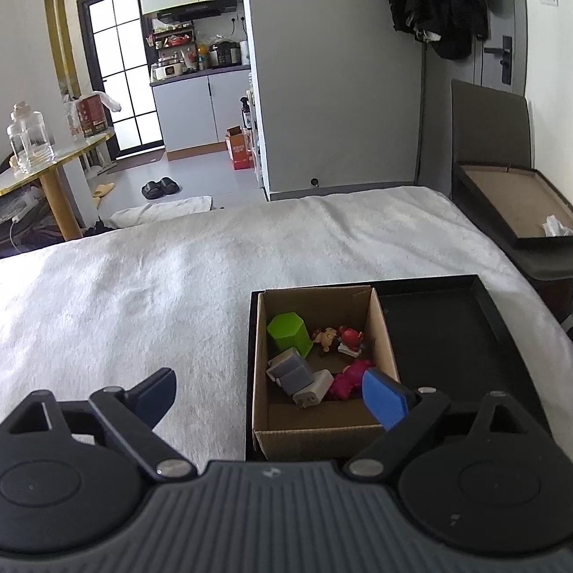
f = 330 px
Q: Length of the straight line joining the brown cardboard box @ (385,334) and the white-blanketed bed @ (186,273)? (Unit: cm)
A: About 40.5 centimeters, straight-line.
Q: Looking at the picture, what's the actual width of the green hexagonal container? (Unit: cm)
A: Maybe 4.3 centimeters.
Q: ok so the brown cardboard box and the black tray, which one is further away from the camera in this shot
A: Farther: the black tray
Q: What's the camera's distance to the green hexagonal container? (Unit: cm)
A: That's 38.9 centimeters.
Q: How far is the white-blanketed bed from where the picture was taken? (Unit: cm)
A: Around 61.2 centimeters.
Q: Guess how far the magenta toy is from the lens. (Unit: cm)
A: Around 36.2 centimeters.
